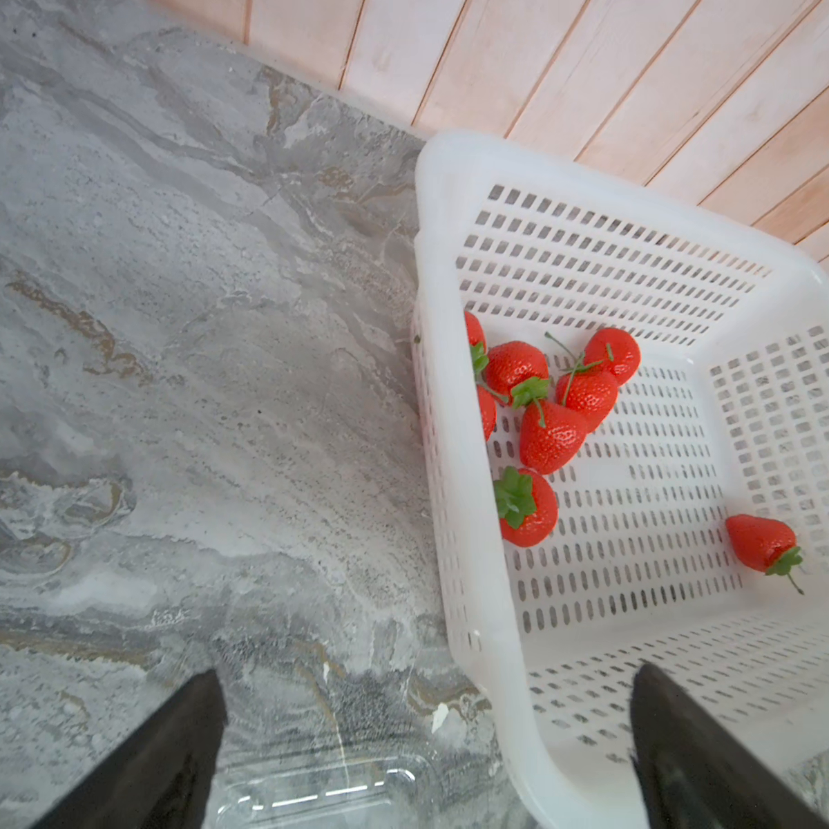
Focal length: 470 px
Prompt: How far away is the white basket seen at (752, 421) from the hand's fingertips? Round it. Tell me briefly.
Response: 37 cm, roughly.

